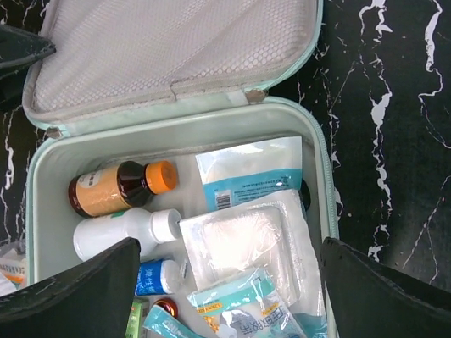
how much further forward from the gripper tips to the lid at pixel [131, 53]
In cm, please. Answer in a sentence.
Only counting the approach direction, the lid at pixel [131, 53] is forward of the fingertip plane by 18.9 cm.
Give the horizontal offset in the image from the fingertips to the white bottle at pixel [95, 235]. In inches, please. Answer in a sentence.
The left/right displacement of the white bottle at pixel [95, 235] relative to the tool tip is 5.0 in to the left.
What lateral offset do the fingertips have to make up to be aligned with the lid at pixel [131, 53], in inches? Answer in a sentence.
The TCP must translate sideways to align with the lid at pixel [131, 53], by 3.3 in to the left.
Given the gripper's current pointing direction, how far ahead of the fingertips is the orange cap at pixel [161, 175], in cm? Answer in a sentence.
The forward offset of the orange cap at pixel [161, 175] from the gripper's fingertips along the gripper's axis is 12.9 cm.
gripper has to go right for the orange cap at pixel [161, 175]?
No
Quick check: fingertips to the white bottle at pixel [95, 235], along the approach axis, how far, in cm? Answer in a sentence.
The forward offset of the white bottle at pixel [95, 235] from the gripper's fingertips along the gripper's axis is 9.5 cm.
